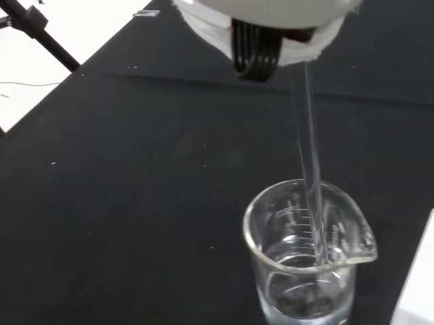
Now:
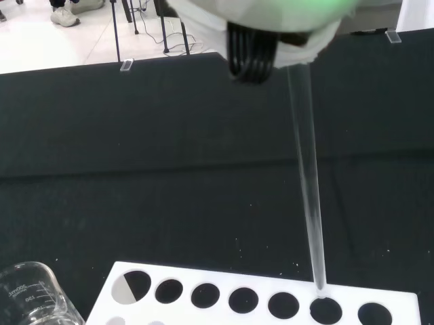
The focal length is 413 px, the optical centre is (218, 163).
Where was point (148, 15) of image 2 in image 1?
out of view
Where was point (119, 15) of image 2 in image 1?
out of view
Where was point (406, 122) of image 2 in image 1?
out of view
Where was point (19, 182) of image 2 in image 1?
[238, 92]
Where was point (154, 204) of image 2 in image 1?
[412, 146]
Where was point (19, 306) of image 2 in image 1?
[279, 230]
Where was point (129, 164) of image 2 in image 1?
[372, 93]
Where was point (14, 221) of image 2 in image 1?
[236, 132]
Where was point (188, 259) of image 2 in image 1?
out of view
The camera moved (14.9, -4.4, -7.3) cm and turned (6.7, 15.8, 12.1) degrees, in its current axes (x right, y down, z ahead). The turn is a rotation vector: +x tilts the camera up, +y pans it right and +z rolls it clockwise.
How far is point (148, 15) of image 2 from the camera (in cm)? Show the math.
Match in image 1: out of view, so can't triangulate
Depth by eye ≈ 311.9 cm
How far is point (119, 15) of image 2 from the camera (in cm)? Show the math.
Match in image 1: out of view, so can't triangulate
Depth by eye ≈ 319.8 cm
